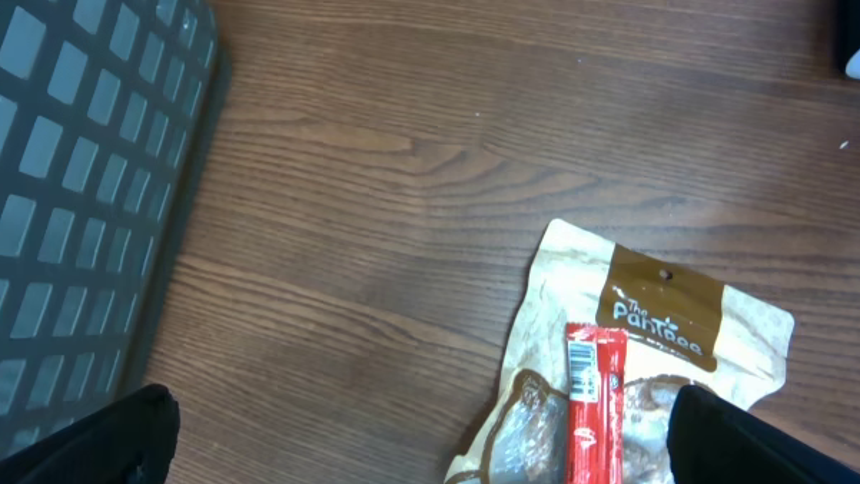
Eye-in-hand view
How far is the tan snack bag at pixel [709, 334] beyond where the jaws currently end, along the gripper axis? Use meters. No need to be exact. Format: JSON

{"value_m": 0.15}

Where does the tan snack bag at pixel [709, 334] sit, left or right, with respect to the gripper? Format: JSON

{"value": "right"}

